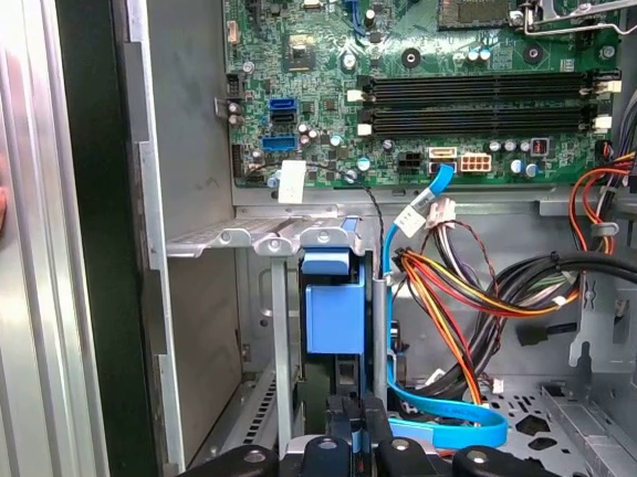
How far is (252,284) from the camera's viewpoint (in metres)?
0.325

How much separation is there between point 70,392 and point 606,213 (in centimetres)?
42.1

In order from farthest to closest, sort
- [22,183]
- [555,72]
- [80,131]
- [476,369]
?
[22,183], [555,72], [476,369], [80,131]

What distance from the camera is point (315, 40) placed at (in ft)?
0.926

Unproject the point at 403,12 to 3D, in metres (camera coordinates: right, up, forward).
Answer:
(0.053, 0.142, 0.274)

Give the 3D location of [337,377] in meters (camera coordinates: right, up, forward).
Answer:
(0.008, -0.054, 0.169)

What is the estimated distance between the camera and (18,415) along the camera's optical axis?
37.1 cm

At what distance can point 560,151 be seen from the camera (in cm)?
27.4

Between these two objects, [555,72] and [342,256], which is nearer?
[342,256]

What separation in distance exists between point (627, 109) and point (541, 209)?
0.076 metres

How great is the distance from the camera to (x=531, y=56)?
26.8 centimetres

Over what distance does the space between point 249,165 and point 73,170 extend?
0.511 ft

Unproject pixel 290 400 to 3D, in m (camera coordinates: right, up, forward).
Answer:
(-0.011, -0.065, 0.173)

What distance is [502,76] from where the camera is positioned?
26.8 cm

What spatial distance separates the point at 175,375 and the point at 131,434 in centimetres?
2.6

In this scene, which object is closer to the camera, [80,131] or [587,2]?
[80,131]

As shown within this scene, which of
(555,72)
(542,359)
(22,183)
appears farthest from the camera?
(22,183)

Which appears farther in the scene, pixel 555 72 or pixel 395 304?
pixel 395 304

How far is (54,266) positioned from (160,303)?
0.795 ft

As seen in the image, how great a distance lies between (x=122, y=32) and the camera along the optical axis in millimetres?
143

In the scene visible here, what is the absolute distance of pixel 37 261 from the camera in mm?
349

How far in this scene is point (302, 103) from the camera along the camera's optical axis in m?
0.288

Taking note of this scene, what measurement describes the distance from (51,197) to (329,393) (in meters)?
0.285
